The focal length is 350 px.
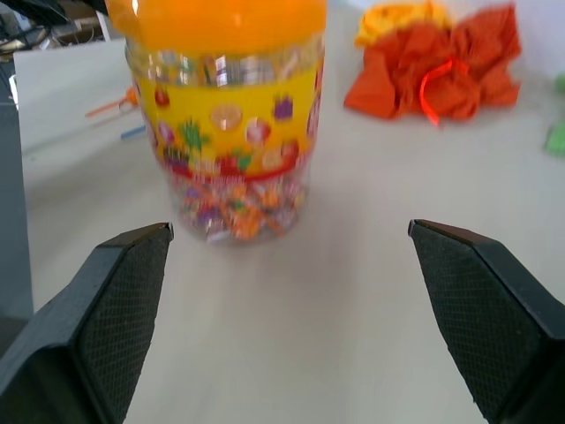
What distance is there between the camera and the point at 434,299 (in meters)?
0.090

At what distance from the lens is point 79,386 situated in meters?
0.058

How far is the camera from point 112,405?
64mm

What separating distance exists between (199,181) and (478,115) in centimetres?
42.4

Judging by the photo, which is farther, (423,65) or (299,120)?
(423,65)

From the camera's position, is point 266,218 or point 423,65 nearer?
point 266,218

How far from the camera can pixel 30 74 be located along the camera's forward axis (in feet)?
1.896

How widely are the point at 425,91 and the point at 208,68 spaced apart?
39.0 cm

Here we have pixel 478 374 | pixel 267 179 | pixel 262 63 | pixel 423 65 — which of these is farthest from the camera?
pixel 423 65

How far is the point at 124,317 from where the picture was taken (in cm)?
6.9

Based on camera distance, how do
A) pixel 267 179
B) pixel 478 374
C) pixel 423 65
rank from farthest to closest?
1. pixel 423 65
2. pixel 267 179
3. pixel 478 374

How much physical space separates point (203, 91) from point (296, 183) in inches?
4.46

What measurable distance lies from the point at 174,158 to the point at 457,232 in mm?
200

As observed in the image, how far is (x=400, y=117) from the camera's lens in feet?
1.570

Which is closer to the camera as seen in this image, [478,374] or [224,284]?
[478,374]

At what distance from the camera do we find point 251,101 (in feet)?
0.687

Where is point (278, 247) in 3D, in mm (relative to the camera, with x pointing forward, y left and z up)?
(320, -3, -33)

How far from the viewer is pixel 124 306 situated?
70 millimetres

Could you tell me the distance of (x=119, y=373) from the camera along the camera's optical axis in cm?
6.7

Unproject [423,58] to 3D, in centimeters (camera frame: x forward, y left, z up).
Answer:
(49.3, -21.0, 21.7)

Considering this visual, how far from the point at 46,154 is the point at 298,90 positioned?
0.353 meters

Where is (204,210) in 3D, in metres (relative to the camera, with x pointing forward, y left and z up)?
(0.279, 0.057, 0.000)

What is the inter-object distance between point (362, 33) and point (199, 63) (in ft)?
1.923
